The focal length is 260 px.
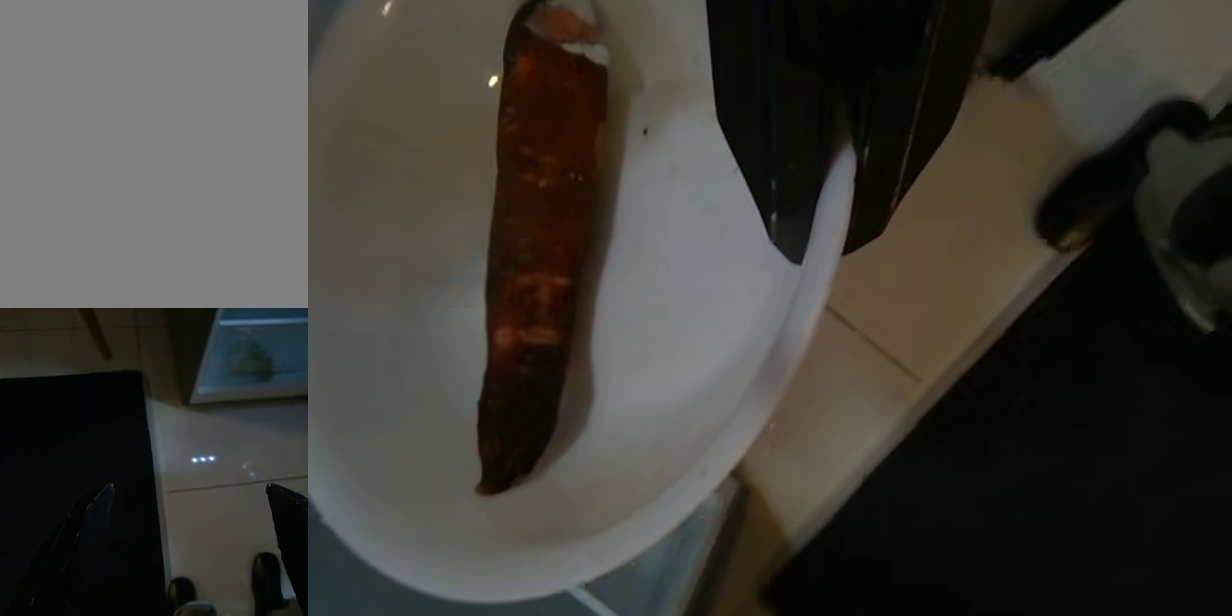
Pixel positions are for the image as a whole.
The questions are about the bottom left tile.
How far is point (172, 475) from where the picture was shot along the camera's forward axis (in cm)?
70.2

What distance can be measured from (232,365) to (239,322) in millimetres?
154

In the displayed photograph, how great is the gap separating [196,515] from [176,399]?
342mm

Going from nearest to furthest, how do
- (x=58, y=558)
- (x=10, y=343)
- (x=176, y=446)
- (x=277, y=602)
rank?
(x=58, y=558)
(x=277, y=602)
(x=176, y=446)
(x=10, y=343)

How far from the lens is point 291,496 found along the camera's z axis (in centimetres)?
8.8

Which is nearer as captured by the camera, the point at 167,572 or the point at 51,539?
the point at 51,539

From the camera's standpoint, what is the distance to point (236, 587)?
636mm

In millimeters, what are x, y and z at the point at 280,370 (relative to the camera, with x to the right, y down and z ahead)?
(333, -242, 652)

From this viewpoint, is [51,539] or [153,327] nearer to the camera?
[51,539]

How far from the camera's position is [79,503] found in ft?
0.291

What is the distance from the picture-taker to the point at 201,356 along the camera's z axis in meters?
0.524

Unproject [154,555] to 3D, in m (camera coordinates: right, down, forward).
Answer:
(0.003, 0.239, 0.654)

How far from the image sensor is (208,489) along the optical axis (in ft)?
2.274

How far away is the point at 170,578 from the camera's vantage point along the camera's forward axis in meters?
0.644

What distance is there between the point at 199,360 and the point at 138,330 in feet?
1.303

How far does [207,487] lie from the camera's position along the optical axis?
27.34 inches

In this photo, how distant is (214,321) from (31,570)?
47.2 centimetres

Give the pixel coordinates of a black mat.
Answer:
(50, 469)
